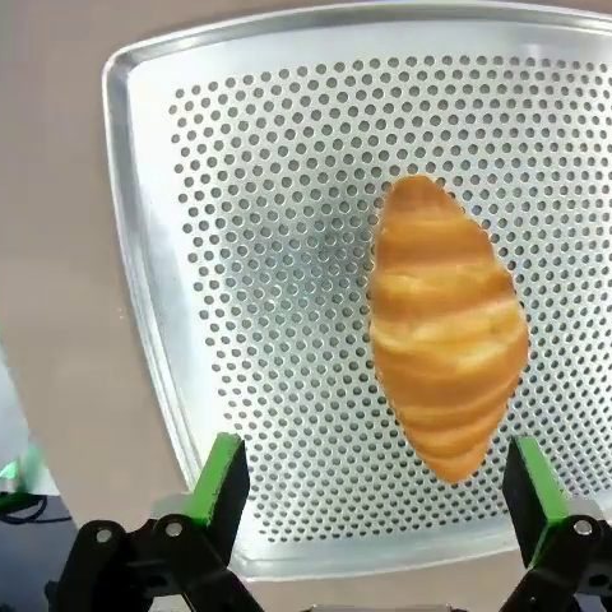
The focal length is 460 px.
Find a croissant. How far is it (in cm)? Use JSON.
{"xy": [446, 328], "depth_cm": 17.3}
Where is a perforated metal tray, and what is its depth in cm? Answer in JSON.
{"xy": [263, 133], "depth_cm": 18.7}
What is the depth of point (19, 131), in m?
0.174
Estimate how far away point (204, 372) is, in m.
0.220
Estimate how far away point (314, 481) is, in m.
0.244
